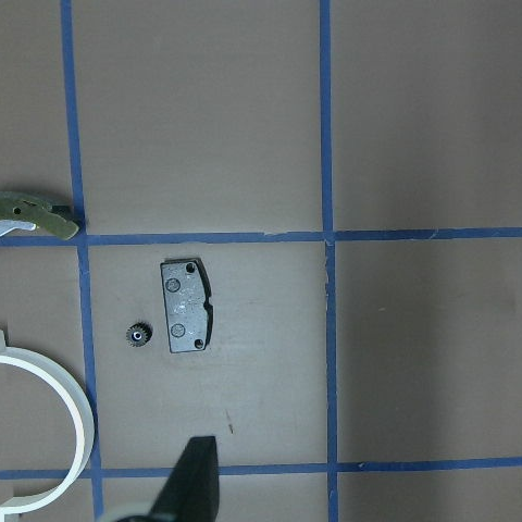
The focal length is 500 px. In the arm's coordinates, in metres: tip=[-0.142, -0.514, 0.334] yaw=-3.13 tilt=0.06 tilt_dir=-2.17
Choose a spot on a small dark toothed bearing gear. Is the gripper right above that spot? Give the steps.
Small dark toothed bearing gear: pixel (138, 334)
Where the gripper would land: (332, 298)
Offset right in the image ≈ -0.191 m
Offset up in the image ≈ -0.031 m
Image right, in the arm's axes = (cos(yaw), sin(yaw)) = (cos(-3.13), sin(-3.13)) = (-1.000, -0.012)
Image up, in the arm's axes = (-sin(yaw), cos(yaw)) = (0.012, -1.000)
Move = offset right × image right + offset up × image up = -0.191 × (-1.000, -0.012) + (-0.031) × (0.012, -1.000) = (0.191, 0.033) m
Goal = tip + move = (-0.142, -0.514) + (0.191, 0.033) = (0.049, -0.481) m
Distance to move = √(0.191² + 0.033²) = 0.194 m
Lined up (within 0.02 m)? 0.194 ≥ 0.02, so no
